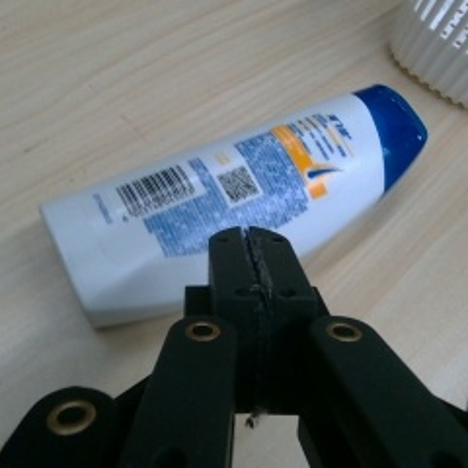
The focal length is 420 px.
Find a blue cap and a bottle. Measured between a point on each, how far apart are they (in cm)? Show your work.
Blue cap: pixel (402, 131), depth ~ 18.3 cm
Bottle: pixel (287, 178), depth ~ 16.6 cm
Gap in the image plane ~ 5.8 cm
Depth gap = 18.3 - 16.6 = 1.7 cm
Straight-line distance = sqrt(gap in the image plane**2 + depth gap**2) = sqrt(5.8**2 + 1.7**2) = 6.0 cm
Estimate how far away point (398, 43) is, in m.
0.24
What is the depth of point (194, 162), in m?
0.16
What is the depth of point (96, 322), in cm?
15.0
